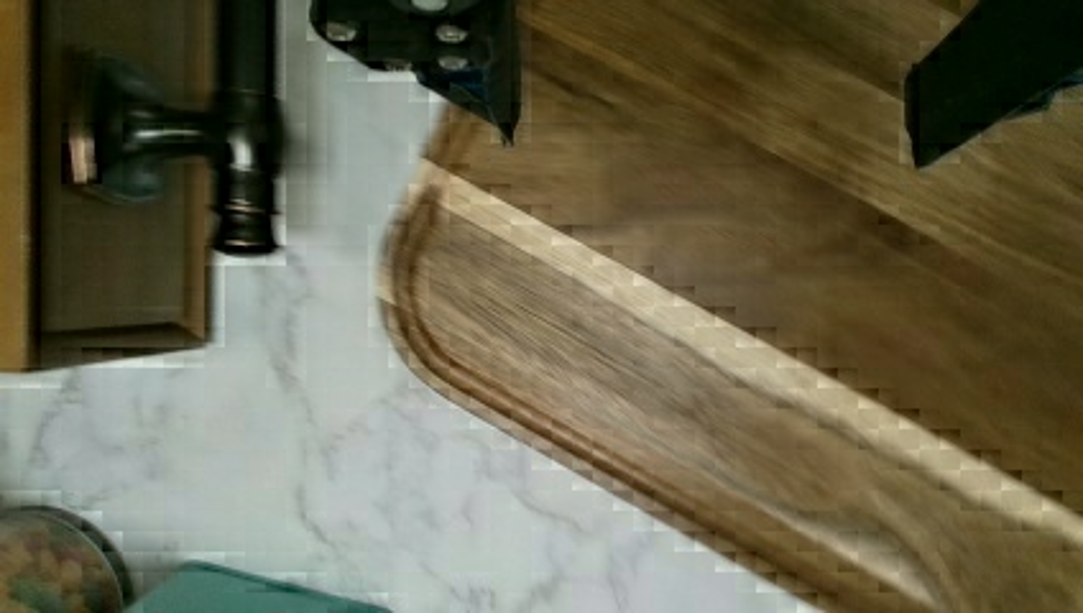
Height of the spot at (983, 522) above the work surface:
1.6 cm.
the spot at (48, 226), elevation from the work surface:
11.2 cm.
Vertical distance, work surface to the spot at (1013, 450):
1.7 cm.
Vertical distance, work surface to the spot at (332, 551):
0.0 cm.
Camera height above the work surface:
35.9 cm.
